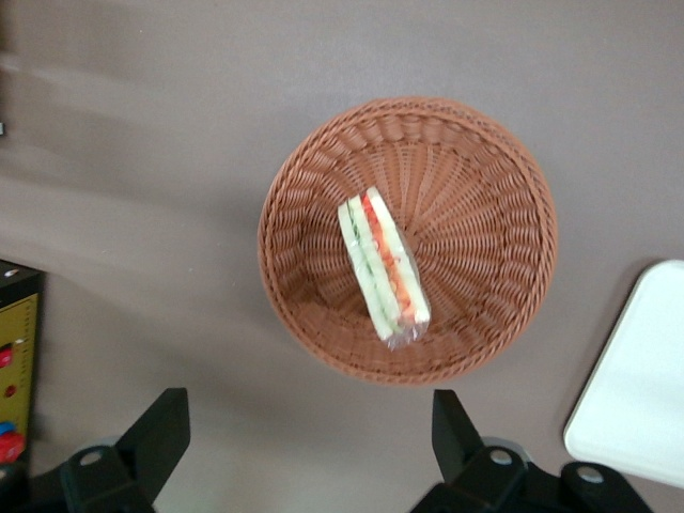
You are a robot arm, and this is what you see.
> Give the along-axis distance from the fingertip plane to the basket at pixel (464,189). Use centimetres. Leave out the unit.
28.2
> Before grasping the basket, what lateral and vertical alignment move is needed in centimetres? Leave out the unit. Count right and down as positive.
+13.7, -8.2
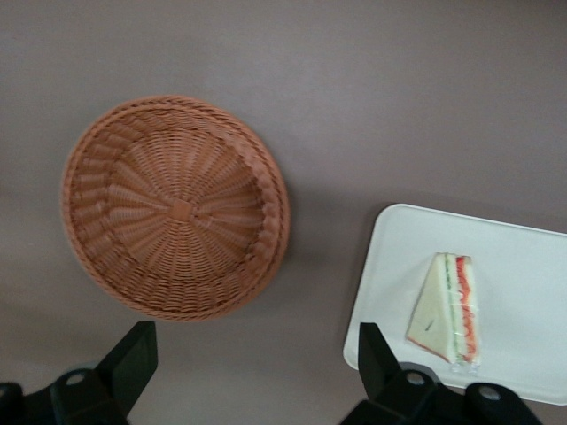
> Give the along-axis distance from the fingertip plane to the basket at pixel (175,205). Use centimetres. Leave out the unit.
31.1
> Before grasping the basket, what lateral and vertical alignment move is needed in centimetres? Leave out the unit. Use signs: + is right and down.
-13.5, -1.7
